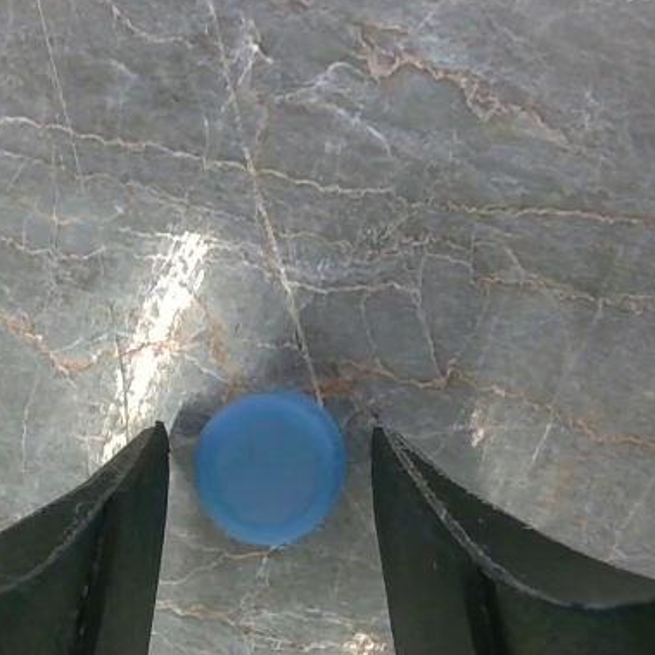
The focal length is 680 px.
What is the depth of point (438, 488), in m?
0.11
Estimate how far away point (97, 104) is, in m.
0.15
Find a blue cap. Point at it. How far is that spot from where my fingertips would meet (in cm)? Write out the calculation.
Where the fingertips would meet: at (271, 446), depth ≈ 14.9 cm
Blue cap: at (270, 453), depth ≈ 14.4 cm
Ahead = object depth - fingertip depth = 14.4 - 14.9 = -0.5 cm
Right of the fingertips ≈ 0.0 cm
Down from the fingertips ≈ 0.1 cm
Distance = √(ahead² + right² + down²) = √((-0.5)² + 0.0² + 0.1²) = 0.5 cm
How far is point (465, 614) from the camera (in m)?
0.08
